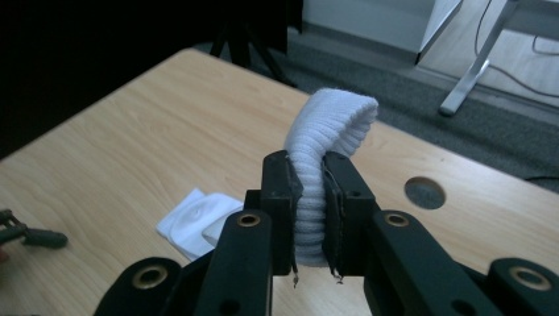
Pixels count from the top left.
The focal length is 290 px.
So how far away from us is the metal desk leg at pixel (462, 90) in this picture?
The camera is 1408 mm from the metal desk leg at pixel (462, 90).

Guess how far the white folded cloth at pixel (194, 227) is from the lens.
Its depth is about 342 mm.

